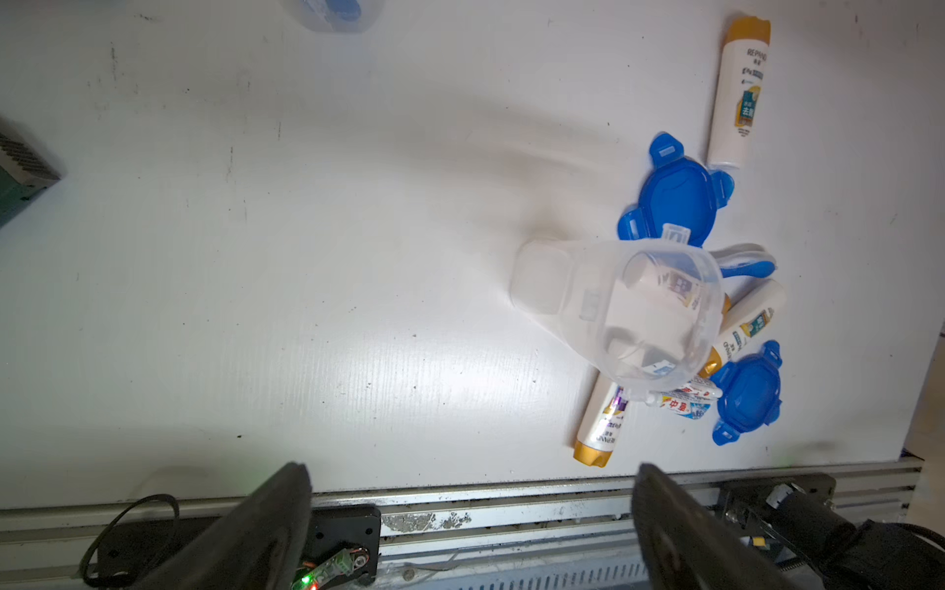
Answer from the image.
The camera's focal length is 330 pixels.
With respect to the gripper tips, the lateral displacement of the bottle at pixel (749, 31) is 246 mm right.
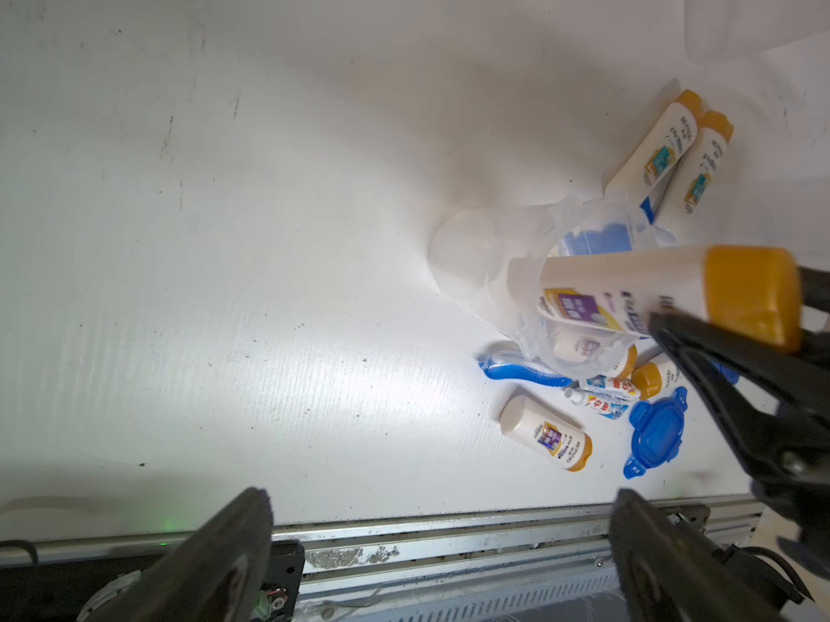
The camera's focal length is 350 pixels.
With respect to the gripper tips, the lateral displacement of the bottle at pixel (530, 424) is 84 mm right.
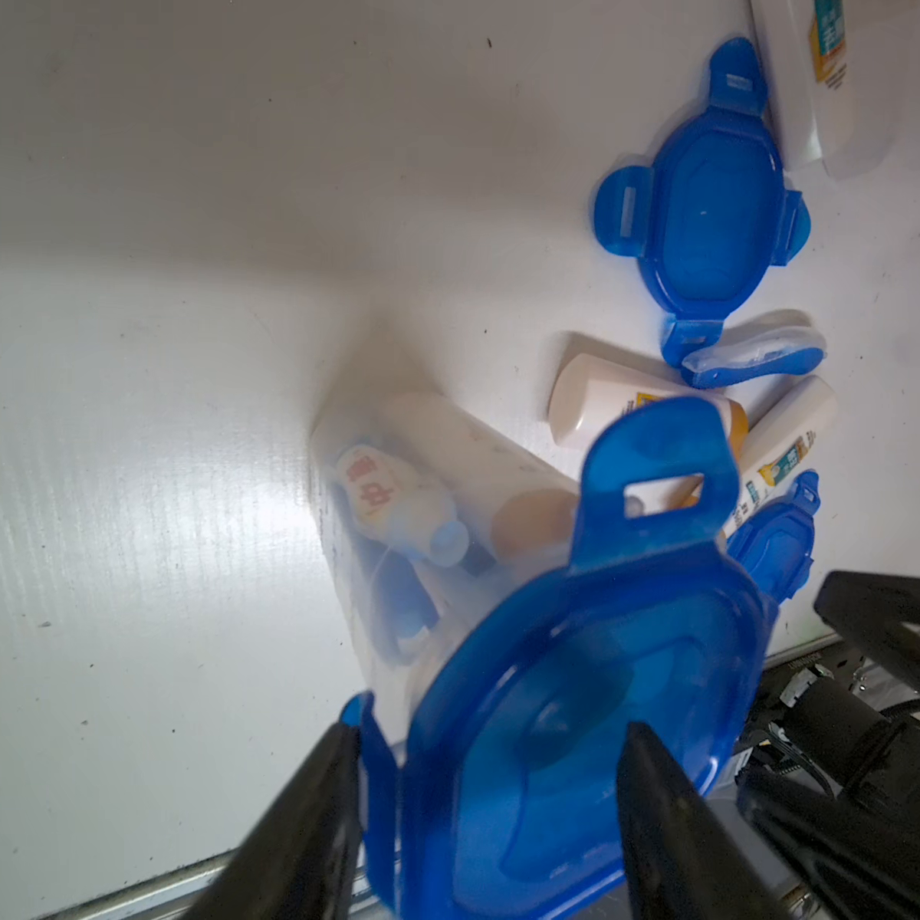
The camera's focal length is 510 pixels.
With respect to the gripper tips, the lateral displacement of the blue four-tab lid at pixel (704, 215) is 97 mm right.
